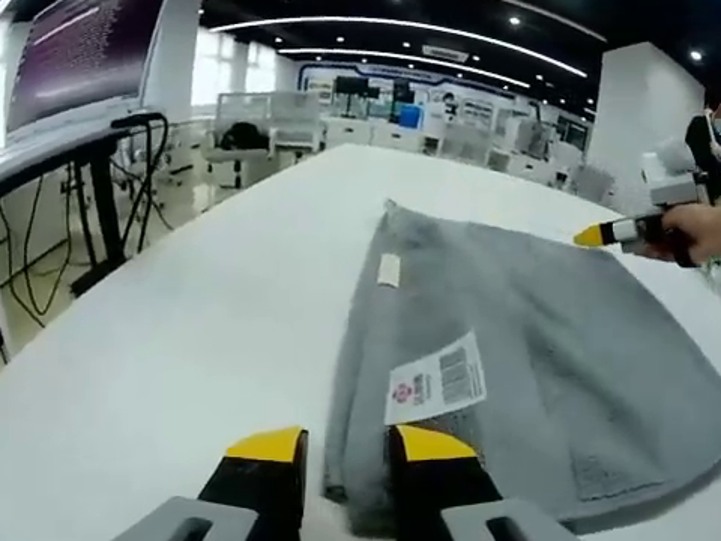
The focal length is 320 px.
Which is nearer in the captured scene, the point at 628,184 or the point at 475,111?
the point at 628,184

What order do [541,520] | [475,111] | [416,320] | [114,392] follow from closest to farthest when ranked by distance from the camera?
[541,520], [114,392], [416,320], [475,111]

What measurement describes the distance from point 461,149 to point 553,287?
8.632ft

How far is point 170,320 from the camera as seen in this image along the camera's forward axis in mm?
176

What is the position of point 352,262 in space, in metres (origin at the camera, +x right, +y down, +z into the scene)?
(-0.007, -0.007, 0.268)

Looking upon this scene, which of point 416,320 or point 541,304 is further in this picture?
point 541,304

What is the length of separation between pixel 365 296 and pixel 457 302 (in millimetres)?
65

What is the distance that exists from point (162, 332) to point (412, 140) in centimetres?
271.6

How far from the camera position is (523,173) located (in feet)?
8.172

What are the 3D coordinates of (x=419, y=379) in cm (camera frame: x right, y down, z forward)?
(2.8, 5.1, 14.3)

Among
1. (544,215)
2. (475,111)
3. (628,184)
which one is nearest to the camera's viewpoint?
(544,215)

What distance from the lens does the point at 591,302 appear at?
250 millimetres

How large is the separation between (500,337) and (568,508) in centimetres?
11.8

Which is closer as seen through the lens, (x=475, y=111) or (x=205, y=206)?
(x=205, y=206)

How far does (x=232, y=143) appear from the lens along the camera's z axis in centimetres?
221.4

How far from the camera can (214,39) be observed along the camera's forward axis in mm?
4012

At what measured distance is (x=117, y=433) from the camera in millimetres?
101

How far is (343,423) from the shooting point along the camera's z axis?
0.433 ft

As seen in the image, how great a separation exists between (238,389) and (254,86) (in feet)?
21.634

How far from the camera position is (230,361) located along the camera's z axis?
0.156m

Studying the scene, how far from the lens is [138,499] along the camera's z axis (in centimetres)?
7.8

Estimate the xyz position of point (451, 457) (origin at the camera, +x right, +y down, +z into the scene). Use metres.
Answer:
(0.028, 0.057, 0.083)

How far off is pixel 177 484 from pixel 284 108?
9.547 feet
